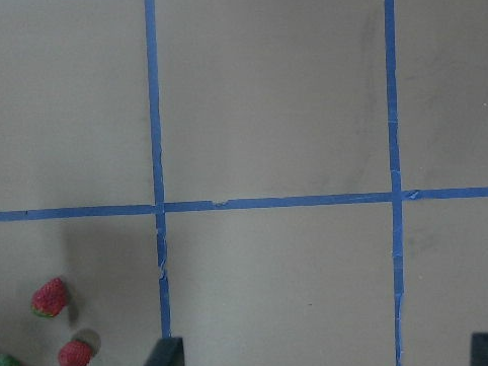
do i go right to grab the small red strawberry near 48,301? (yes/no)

no

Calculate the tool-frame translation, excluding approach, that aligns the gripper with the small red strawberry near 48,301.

25.1 centimetres to the left and 9.5 centimetres down

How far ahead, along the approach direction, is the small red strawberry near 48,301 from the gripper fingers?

28.7 centimetres

